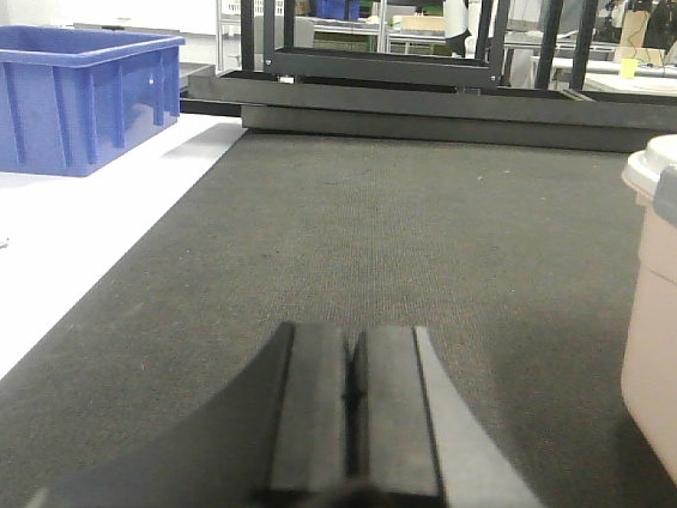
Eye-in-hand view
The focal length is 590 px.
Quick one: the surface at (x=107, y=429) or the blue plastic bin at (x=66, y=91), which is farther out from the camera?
blue plastic bin at (x=66, y=91)

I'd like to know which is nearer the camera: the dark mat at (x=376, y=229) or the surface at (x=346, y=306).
surface at (x=346, y=306)

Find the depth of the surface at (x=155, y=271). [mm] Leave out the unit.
501

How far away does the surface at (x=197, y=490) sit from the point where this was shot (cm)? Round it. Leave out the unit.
6

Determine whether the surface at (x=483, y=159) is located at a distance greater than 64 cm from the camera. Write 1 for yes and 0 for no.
1

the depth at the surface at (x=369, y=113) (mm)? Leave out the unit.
996

